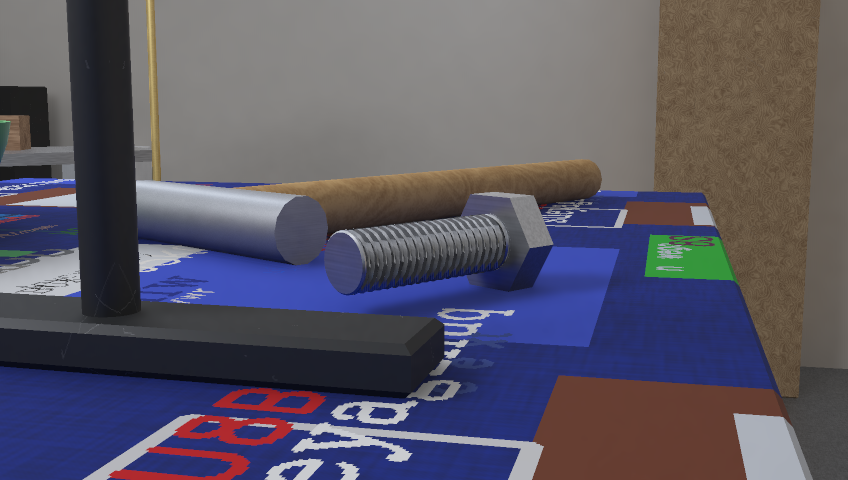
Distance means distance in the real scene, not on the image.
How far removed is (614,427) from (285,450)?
2.50 inches

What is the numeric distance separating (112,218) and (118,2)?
0.164ft

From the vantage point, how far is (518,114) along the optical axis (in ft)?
8.696

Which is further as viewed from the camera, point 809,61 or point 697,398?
point 809,61

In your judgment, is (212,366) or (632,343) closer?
(212,366)

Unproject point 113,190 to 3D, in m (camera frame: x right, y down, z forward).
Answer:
(-0.073, -0.012, 0.231)

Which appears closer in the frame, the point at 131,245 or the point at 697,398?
the point at 697,398

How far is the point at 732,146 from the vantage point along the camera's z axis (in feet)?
7.410

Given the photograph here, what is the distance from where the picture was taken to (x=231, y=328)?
0.223 meters

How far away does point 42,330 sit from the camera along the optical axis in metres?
0.229

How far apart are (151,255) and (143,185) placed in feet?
0.161

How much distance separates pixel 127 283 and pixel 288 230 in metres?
0.139

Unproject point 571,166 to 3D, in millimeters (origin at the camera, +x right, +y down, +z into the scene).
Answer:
(89, -44, 593)

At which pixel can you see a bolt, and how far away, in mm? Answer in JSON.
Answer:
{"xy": [445, 248], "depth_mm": 304}

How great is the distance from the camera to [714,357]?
9.60 inches

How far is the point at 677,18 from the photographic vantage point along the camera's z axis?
224.9 cm

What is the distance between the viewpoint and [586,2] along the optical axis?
2572 mm

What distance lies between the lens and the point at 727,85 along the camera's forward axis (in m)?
2.243
